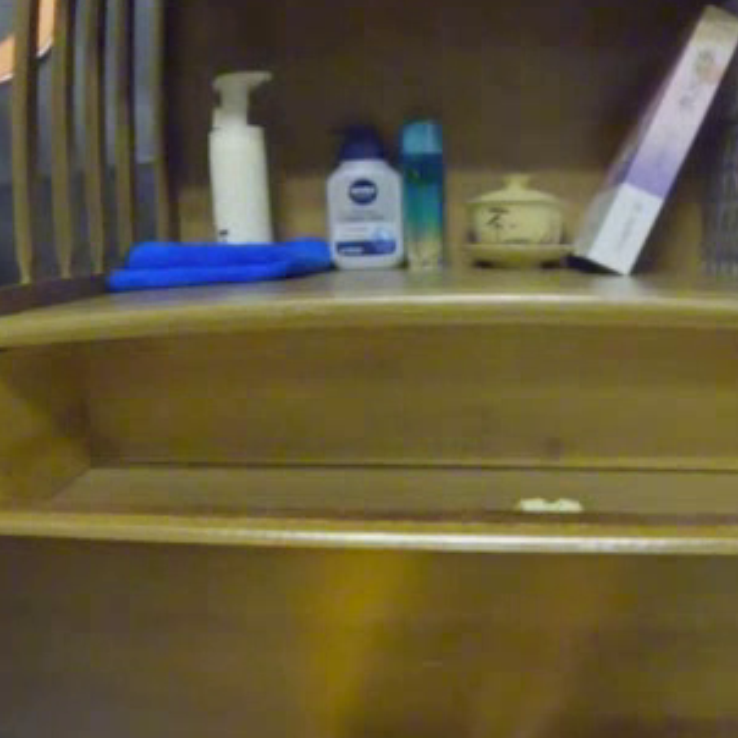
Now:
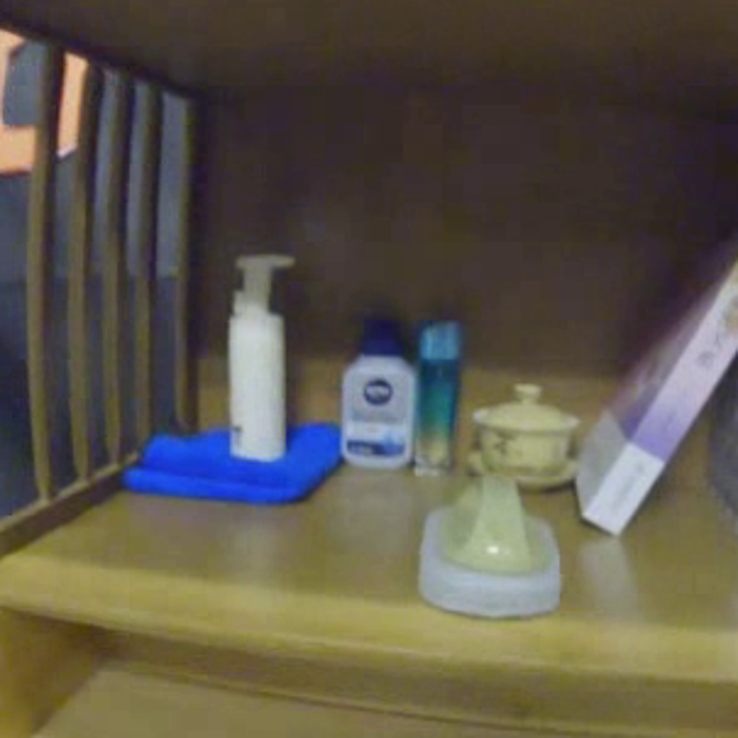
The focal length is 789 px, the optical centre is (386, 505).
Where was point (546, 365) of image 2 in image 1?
[529, 162]
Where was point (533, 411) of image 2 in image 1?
[523, 192]
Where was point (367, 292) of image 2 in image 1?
[344, 115]
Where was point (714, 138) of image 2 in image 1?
out of view
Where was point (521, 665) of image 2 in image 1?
[554, 323]
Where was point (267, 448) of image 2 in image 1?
[256, 237]
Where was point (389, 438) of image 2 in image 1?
[379, 236]
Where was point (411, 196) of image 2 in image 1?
[379, 24]
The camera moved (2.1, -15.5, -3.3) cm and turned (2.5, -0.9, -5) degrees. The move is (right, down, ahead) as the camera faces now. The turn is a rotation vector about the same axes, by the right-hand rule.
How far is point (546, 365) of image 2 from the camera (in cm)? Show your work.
Same point in image 1: (529, 162)
Lens distortion: too large to triangulate
Estimated depth ≈ 63.9 cm
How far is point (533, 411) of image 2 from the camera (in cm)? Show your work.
Same point in image 1: (523, 192)
Lens distortion: too large to triangulate
Estimated depth ≈ 60.2 cm
